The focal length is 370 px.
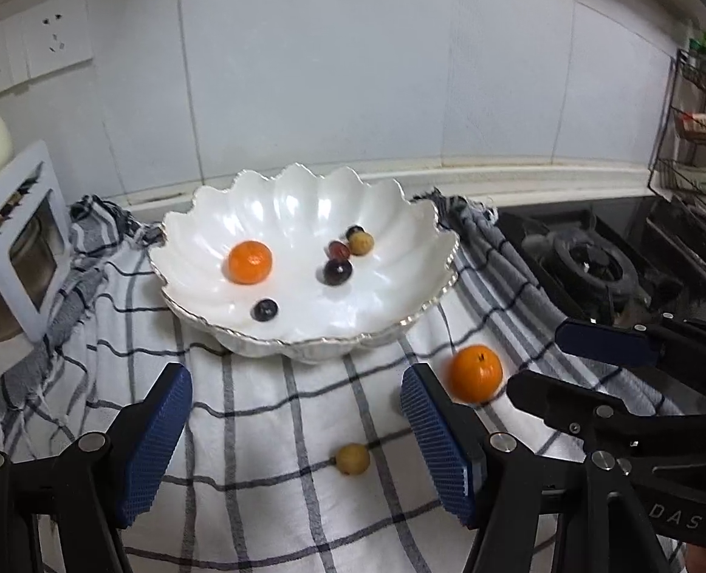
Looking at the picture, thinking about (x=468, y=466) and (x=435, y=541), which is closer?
(x=468, y=466)

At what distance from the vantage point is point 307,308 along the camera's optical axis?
343 millimetres

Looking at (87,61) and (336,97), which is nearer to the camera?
(87,61)

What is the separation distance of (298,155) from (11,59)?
0.391 metres

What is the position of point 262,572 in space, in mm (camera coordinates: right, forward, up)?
(-46, 174, -175)

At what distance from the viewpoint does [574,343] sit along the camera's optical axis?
170 millimetres

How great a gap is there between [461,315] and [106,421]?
33.1cm

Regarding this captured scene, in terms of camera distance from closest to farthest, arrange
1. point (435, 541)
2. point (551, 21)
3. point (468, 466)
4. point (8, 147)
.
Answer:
point (468, 466), point (435, 541), point (8, 147), point (551, 21)

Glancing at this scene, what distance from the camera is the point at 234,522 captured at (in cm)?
19.6

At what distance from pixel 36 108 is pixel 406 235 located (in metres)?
0.462

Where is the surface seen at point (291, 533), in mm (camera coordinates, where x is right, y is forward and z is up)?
(-33, 197, -157)

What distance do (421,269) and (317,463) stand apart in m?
0.208

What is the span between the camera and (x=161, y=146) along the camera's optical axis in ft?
1.247

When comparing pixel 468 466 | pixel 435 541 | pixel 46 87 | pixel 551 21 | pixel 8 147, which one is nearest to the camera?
pixel 468 466

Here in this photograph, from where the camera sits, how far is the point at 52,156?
32.6 centimetres

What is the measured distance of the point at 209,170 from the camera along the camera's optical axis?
1.385ft

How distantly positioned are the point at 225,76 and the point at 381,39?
194mm

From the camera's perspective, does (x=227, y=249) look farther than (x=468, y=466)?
Yes

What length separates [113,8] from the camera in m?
0.251

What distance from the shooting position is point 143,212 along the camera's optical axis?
1.336ft

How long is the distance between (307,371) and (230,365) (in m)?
0.065

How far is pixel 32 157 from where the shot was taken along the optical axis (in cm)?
26.5

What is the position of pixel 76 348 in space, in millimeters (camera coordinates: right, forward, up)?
(-252, 273, -62)
